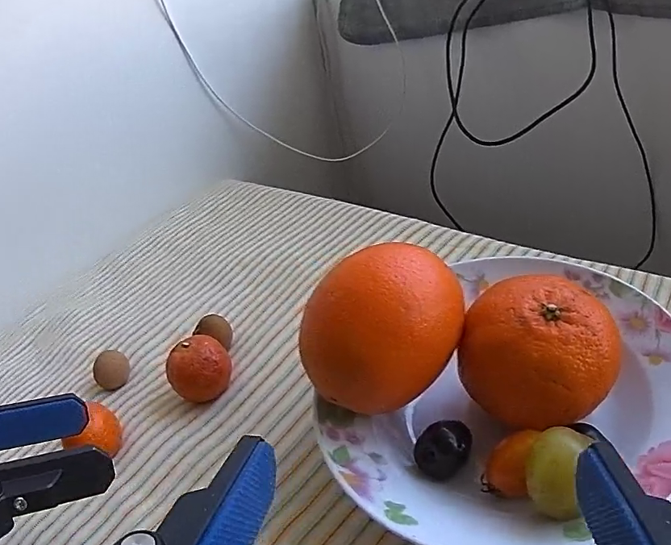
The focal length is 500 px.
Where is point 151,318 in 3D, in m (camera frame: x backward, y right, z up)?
(-0.362, -0.142, -0.032)

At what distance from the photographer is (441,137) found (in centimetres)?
56.5

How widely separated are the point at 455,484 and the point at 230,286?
0.241 m

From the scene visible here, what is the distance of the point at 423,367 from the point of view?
0.610 ft

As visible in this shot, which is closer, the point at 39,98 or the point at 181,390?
the point at 181,390

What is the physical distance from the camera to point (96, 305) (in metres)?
0.398

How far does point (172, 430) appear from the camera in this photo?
0.260 m

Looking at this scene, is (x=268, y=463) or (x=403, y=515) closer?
(x=268, y=463)

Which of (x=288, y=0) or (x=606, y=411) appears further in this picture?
(x=288, y=0)

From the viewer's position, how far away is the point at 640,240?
0.454m

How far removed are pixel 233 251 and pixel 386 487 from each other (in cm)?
27.8

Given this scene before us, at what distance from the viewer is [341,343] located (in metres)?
0.186

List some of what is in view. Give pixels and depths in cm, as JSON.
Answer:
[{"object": "dark fruit", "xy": [443, 448], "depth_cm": 18.9}]

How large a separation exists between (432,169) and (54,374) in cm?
46.9

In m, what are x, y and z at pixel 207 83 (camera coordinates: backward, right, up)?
(-0.522, -0.150, 0.213)

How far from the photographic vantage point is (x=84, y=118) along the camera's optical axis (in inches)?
16.87

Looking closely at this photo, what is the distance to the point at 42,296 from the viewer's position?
0.436m

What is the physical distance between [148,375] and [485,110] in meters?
0.421
